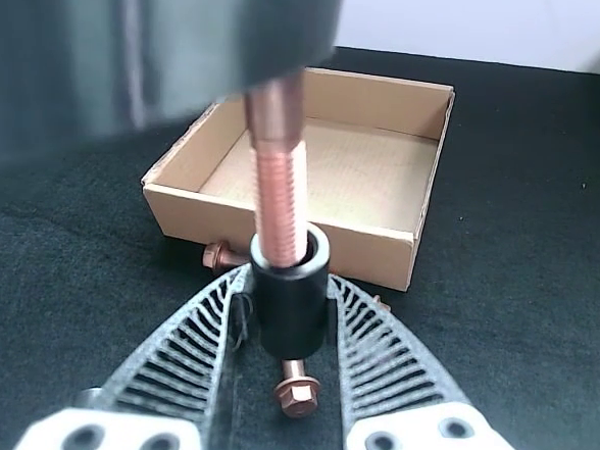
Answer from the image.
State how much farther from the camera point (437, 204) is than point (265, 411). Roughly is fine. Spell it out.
Nine centimetres.
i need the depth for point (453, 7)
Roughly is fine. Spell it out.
Forty-one centimetres.
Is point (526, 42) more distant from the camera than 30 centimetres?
Yes.
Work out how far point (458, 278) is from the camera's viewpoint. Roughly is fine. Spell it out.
Twenty-six centimetres.
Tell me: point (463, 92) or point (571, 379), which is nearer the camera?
Point (571, 379).
